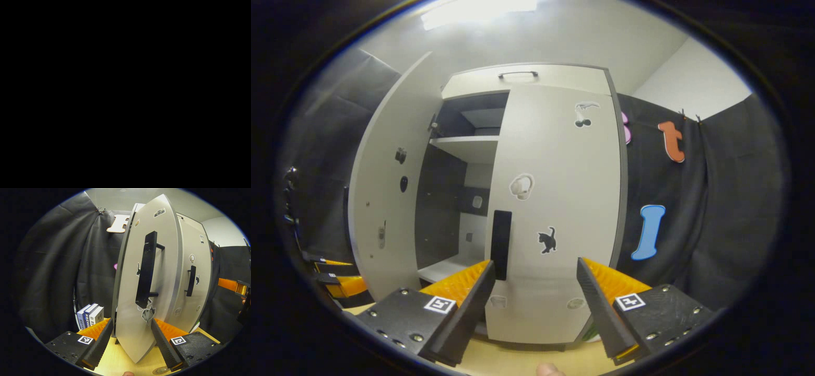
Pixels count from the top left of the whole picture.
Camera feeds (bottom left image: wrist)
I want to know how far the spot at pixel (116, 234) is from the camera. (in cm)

Approximately 65.8 centimetres.

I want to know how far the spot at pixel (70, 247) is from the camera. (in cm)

Approximately 45.7 centimetres.

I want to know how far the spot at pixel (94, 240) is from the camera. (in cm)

Approximately 65.4 centimetres.

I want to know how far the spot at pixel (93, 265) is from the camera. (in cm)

Approximately 69.4 centimetres.

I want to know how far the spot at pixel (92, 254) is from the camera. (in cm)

Approximately 67.3 centimetres.

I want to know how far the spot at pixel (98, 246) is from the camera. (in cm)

Approximately 67.3 centimetres.

